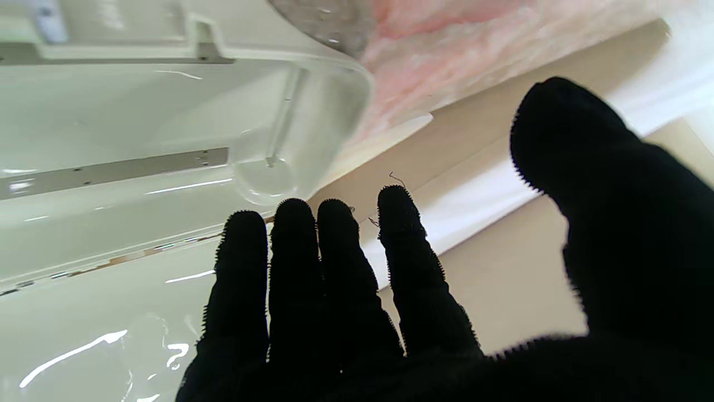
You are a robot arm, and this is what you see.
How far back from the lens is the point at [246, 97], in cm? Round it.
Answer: ~23 centimetres
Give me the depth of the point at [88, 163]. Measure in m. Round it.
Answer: ~0.22 metres
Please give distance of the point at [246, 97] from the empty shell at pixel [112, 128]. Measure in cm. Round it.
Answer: ~9 centimetres
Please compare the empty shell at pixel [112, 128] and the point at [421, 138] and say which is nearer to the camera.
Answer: the empty shell at pixel [112, 128]
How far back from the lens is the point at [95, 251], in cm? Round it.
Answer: ~23 centimetres
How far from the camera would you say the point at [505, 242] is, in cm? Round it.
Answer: ~34 centimetres
